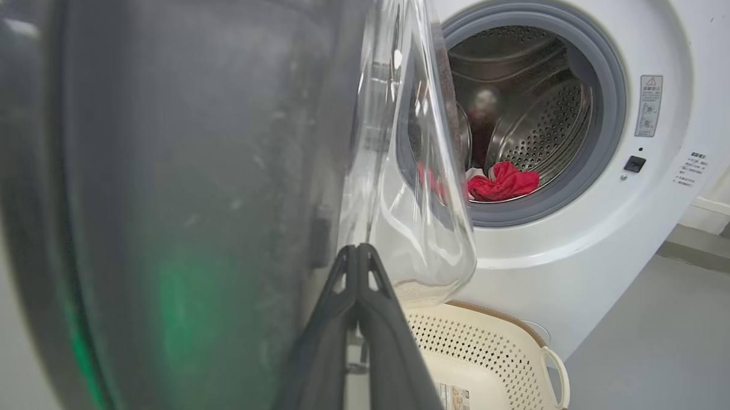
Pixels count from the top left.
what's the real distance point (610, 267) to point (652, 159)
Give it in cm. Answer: 17.5 centimetres.
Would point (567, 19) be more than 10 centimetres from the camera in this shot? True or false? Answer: True.
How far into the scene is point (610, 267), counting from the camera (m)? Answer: 0.456 metres.
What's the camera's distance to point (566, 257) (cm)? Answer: 46.9 centimetres.
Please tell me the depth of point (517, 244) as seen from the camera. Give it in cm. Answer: 50.0 centimetres.
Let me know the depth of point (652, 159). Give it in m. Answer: 0.388 metres.
